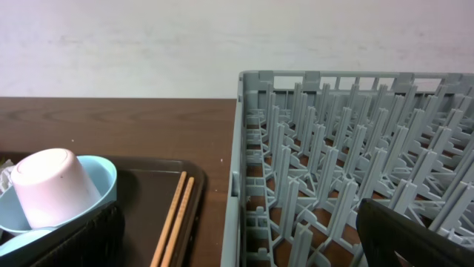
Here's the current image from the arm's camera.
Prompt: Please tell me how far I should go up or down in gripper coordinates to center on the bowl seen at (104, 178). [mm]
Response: down 113 millimetres

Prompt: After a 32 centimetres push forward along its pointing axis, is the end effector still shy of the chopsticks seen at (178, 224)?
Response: no

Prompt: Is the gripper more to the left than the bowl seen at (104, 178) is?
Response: no

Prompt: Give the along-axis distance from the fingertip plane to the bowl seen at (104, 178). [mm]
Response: 186 millimetres

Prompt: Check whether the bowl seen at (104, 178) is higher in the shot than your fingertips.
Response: yes

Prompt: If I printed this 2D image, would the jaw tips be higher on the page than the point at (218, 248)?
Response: yes

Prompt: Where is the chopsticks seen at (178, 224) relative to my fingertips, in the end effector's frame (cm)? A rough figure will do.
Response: left 7 centimetres / down 14 centimetres / forward 14 centimetres

